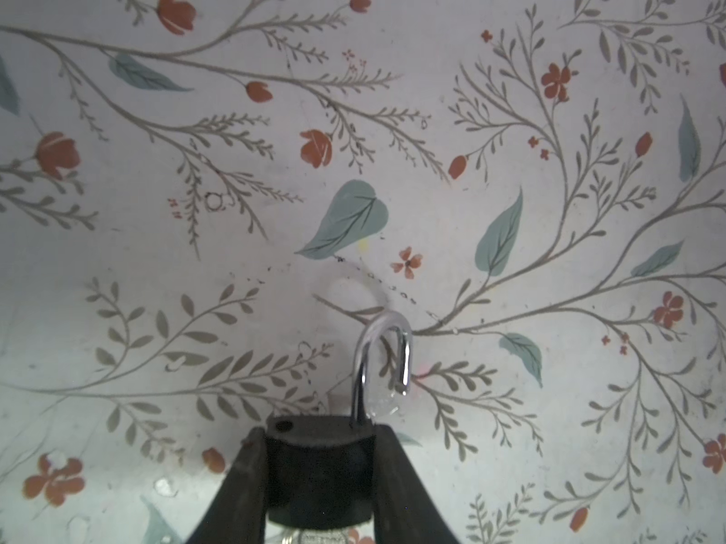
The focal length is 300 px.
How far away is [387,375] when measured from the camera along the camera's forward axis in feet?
0.379

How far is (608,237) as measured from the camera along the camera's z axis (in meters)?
0.141

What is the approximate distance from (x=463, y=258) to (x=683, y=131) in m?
0.112

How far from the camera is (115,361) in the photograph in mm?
87

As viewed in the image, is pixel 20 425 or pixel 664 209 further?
pixel 664 209

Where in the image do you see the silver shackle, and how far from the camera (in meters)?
[384, 358], 0.115 meters

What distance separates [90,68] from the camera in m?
0.079

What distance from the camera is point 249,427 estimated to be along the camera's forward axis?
0.332 feet

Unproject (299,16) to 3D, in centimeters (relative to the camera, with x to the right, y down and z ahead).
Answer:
(-2.1, -7.8, 9.7)

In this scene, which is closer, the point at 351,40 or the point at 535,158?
the point at 351,40

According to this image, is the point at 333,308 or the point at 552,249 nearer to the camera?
the point at 333,308

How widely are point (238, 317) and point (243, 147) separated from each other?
0.172 ft

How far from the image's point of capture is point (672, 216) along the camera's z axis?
15.0 centimetres

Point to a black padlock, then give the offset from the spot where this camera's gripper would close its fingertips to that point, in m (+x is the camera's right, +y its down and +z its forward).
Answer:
(318,475), offset (0.001, 0.001, -0.012)

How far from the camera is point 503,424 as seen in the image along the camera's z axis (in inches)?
5.22

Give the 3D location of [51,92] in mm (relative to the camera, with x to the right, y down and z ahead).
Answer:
(-91, -49, 77)

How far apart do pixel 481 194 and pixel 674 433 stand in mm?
142

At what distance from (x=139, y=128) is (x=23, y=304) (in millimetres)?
61

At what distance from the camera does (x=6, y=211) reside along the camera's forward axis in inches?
2.96
